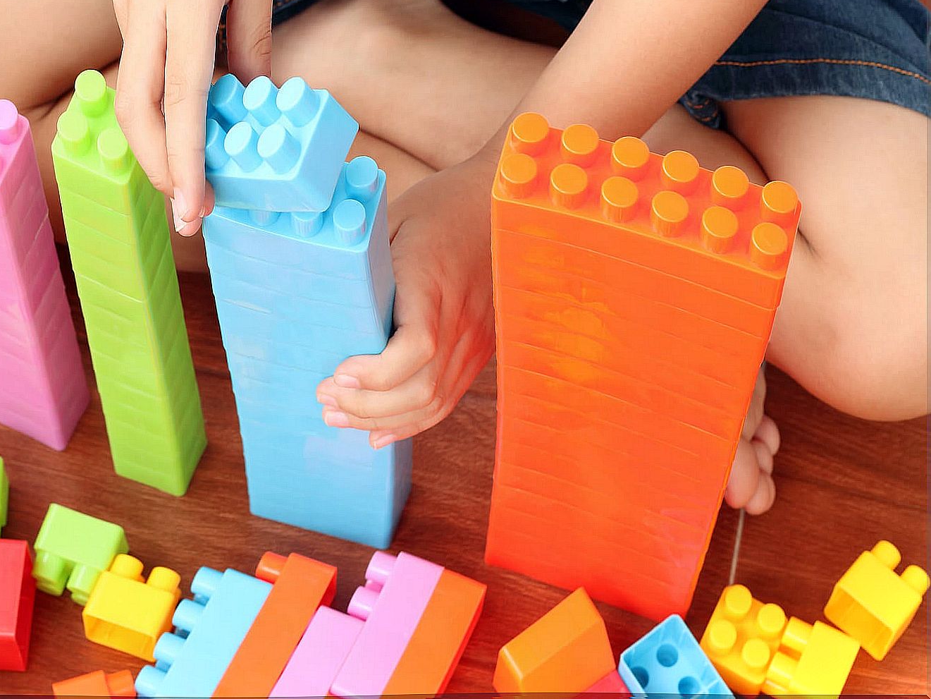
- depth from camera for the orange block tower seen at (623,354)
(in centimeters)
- 81.9 centimetres.
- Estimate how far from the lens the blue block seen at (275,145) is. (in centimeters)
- 76.4 centimetres.
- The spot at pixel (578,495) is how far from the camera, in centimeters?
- 91.0 centimetres.
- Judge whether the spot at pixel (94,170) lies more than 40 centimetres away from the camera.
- Yep.
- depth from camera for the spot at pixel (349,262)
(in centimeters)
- 80.9 centimetres.
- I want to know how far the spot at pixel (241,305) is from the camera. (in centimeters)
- 86.4 centimetres.
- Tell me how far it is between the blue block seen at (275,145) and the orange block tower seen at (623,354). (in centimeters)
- 18.2 centimetres.
